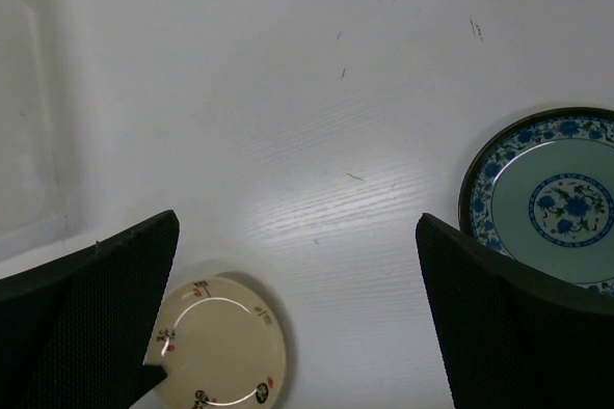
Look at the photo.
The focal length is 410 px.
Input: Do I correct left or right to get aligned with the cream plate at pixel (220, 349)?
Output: left
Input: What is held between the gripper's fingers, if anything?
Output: Nothing is held between them.
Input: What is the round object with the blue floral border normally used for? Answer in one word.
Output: Eating
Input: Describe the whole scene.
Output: A white, lightly scratched tabletop is seen from above, with two dark gripper fingers reaching in from the lower corners. A cream plate with small decorations sits at the lower left, and a pale green-blue plate with a blue floral border is partly visible at the right. The edge of a pale, translucent or white container shows at the upper left.
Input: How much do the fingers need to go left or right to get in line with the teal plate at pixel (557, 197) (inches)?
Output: 7.3 in to the right
